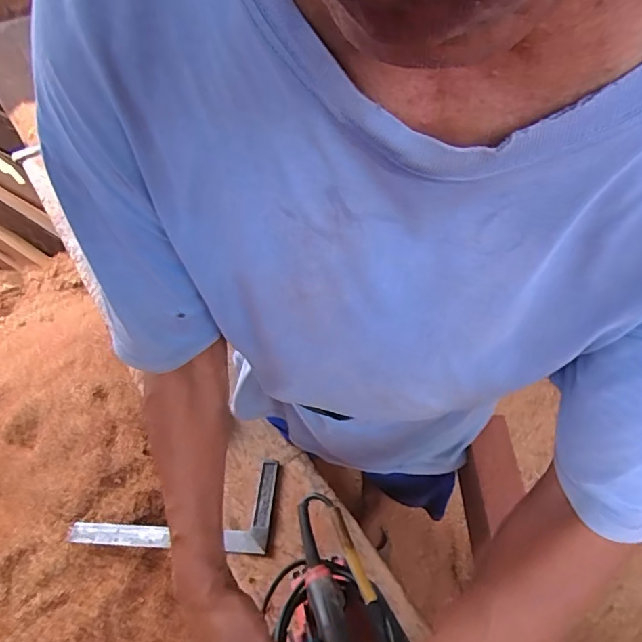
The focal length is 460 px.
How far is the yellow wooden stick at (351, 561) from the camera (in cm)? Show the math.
Endpoints: (331, 507), (371, 602)
Physical span ≈ 12.0 cm
Span in pixels = sqrt((371 - 331)^2 + (602 - 507)^2) = 103 px
Depth = focal length * physical span / span in pixels = 460 * 12.0 / 103 = 53.6 cm
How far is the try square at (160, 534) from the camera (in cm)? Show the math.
Endpoints: (72, 524), (270, 536)
Physical span ≈ 30.2 cm
Span in pixels = sqrt((270 - 72)^2 + (536 - 524)^2) = 198 px
Depth = focal length * physical span / span in pixels = 460 * 30.2 / 198 = 70.2 cm
